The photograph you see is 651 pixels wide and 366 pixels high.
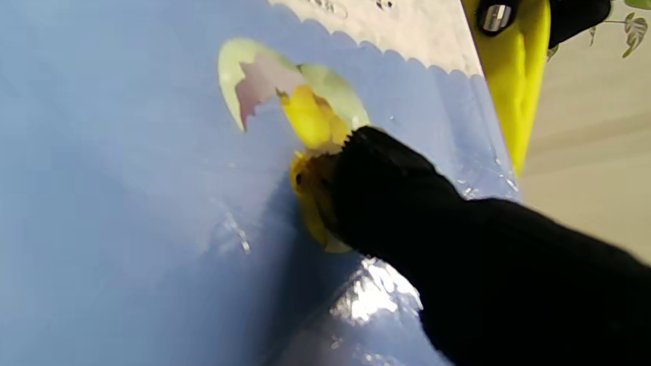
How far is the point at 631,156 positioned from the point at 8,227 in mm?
741

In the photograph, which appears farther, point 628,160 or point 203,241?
point 628,160

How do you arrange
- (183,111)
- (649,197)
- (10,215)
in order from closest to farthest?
(10,215)
(183,111)
(649,197)

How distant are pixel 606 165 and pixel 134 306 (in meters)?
0.711

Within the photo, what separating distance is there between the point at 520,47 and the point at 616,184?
1.534 feet

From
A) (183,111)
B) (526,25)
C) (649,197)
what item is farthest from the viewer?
(649,197)

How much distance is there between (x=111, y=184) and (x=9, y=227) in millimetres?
20

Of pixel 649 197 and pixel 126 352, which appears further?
pixel 649 197

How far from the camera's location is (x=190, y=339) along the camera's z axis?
0.285ft

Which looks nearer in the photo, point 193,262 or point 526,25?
point 193,262

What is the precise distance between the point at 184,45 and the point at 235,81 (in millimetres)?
16

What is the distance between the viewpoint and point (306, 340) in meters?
0.105

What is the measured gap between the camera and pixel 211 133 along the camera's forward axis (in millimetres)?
107

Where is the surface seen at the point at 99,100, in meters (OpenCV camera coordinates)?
(-0.051, -0.018, 0.092)

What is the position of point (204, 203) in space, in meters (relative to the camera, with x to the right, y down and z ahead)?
(-0.029, 0.005, 0.099)

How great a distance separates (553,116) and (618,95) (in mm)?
99

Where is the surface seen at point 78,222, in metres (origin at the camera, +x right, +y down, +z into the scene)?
(-0.048, 0.008, 0.079)

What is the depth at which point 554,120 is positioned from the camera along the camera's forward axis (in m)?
0.721

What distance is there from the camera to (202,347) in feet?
0.288

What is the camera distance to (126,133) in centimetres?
9.3

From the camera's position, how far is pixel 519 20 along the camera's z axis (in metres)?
0.250

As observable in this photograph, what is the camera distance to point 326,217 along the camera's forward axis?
11.8cm

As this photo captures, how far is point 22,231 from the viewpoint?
0.238 ft
